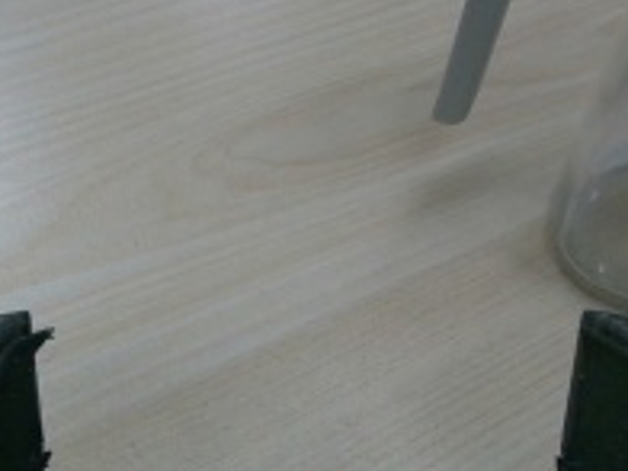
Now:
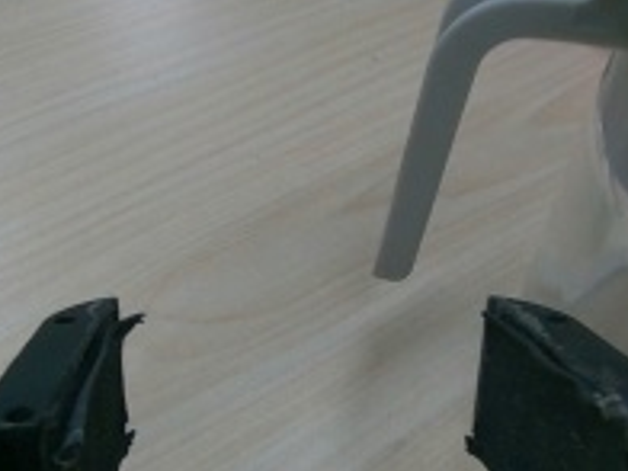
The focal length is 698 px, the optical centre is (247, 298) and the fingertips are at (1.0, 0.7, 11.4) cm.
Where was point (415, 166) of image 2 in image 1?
[477, 19]
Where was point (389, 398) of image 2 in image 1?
[436, 231]
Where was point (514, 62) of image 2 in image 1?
out of view
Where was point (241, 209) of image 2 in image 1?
[316, 82]
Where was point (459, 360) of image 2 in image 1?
[505, 208]
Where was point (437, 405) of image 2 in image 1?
[478, 241]
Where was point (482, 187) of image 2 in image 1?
[544, 80]
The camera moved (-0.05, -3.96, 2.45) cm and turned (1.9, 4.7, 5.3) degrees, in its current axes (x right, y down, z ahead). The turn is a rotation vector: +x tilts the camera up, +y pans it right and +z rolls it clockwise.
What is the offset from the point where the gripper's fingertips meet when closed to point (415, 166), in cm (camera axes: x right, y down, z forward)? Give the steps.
In image 1: (477, 19)
Lens distortion: small
With the camera's turn undone = (477, 19) rotated by (-1.9, -4.7, -5.3) degrees = (388, 34)
Shift in y = 34 - 166 = -132 px
Pixels from centre = 34 - 298 = -264 px
Depth = (focal length * move down - pixels from centre * move ahead) / shift = (698 * (-3.96) - (-264) * 2.45) / (-132) = (-2764.08 - (-646.8)) / (-132) = -2117.28 / (-132) = 16.0 cm
Right of the camera = (x - centre x) * depth / focal length = (415 - 247) * 16.0 / 698 = 3.9 cm
Down from the camera = (y - centre y) * depth / focal length = (166 - 298) * 16.0 / 698 = -3.0 cm
Offset = (right, down, depth) - fingertips = (3.9, -3.0, 16.0) - (1.0, 0.7, 11.4) = (2.9, -3.7, 4.6) cm
Is that point where the fingertips would close? no
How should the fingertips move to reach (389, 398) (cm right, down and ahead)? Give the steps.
In image 1: (436, 231)
Lens distortion: small
With the camera's turn undone = (436, 231) rotated by (-1.9, -4.7, -5.3) degrees = (370, 241)
Shift in y = 241 - 398 = -157 px
Pixels from centre = 241 - 298 = -57 px
Depth = (focal length * move down - pixels from centre * move ahead) / shift = (698 * (-3.96) - (-57) * 2.45) / (-157) = (-2764.08 - (-139.65)) / (-157) = -2624.43 / (-157) = 16.7 cm
Right of the camera = (x - centre x) * depth / focal length = (389 - 247) * 16.7 / 698 = 3.4 cm
Down from the camera = (y - centre y) * depth / focal length = (398 - 298) * 16.7 / 698 = 2.4 cm
Offset = (right, down, depth) - fingertips = (3.4, 2.4, 16.7) - (1.0, 0.7, 11.4) = (2.4, 1.7, 5.3) cm
Is that point where the fingertips would close? no
